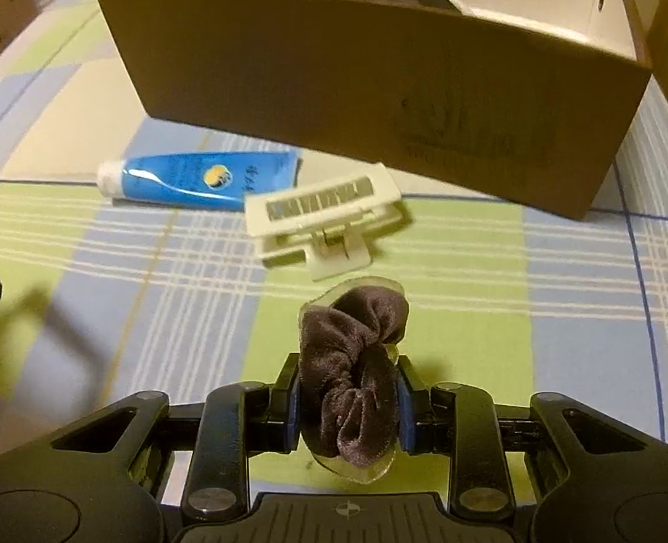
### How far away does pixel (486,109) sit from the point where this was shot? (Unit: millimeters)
221 mm

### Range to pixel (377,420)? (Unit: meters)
0.111 m

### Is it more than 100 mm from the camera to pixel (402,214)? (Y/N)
Y

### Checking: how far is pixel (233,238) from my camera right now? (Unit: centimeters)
28.0 cm

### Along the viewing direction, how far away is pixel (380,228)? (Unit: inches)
10.7 in

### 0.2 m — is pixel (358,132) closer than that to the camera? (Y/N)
N

